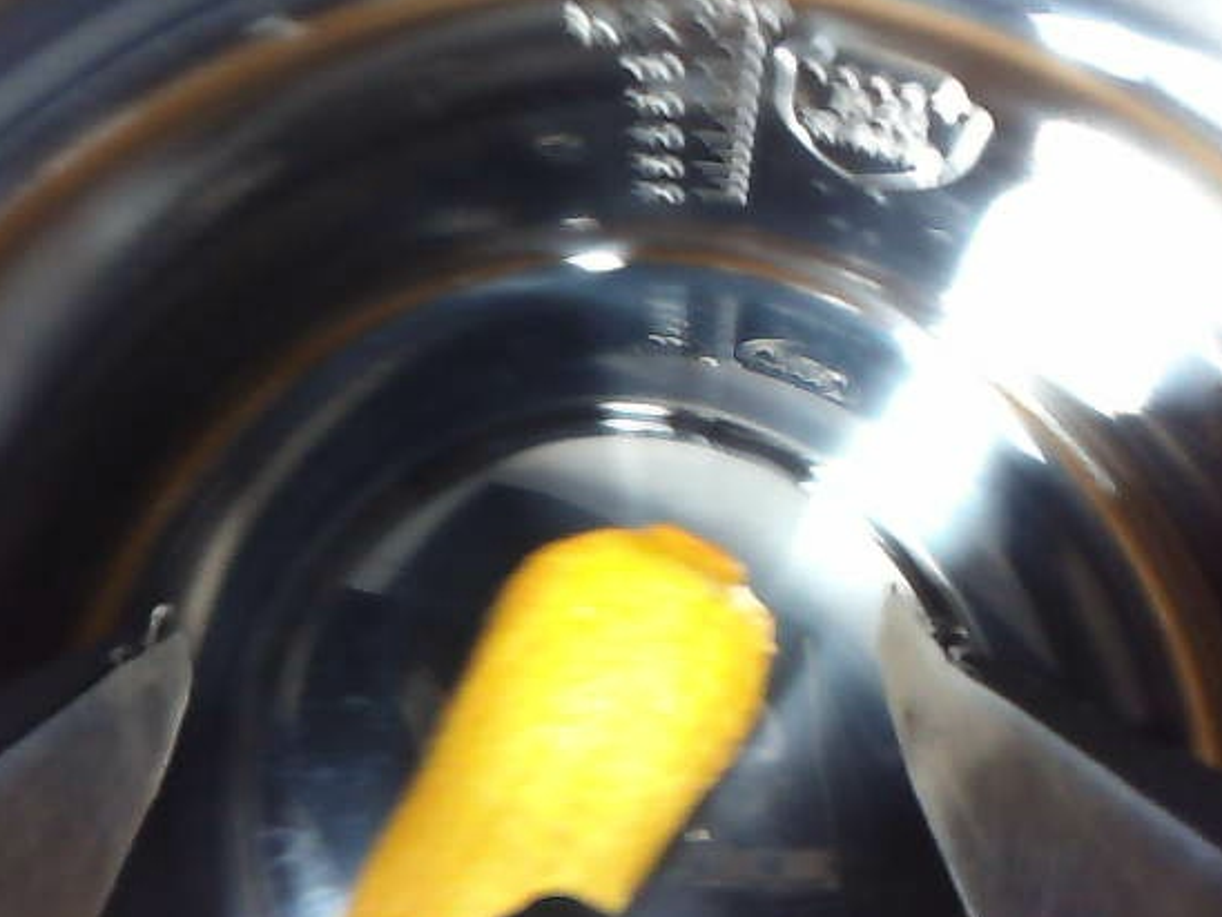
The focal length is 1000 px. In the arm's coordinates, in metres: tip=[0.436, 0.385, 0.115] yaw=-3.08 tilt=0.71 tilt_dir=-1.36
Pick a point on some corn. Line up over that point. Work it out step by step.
Corn: at (571, 759)
Where the gripper would land: (547, 644)
Gap right in the image ≈ 0.003 m
Gap up in the image ≈ -0.015 m
Image right, in the arm's axes = (cos(yaw), sin(yaw)) = (cos(-3.08), sin(-3.08)) = (-0.998, -0.062)
Image up, in the arm's axes = (-sin(yaw), cos(yaw)) = (0.062, -0.998)
Move = gap right × image right + gap up × image up = 0.003 × (-0.998, -0.062) + (-0.015) × (0.062, -0.998) = (-0.004, 0.015) m
New position = tip + move = (0.436, 0.385) + (-0.004, 0.015) = (0.432, 0.400) m
Length of the move = √((-0.004)² + 0.015²) = 0.016 m
Already lined up (within 0.02 m)? 0.016 < 0.02, so yes
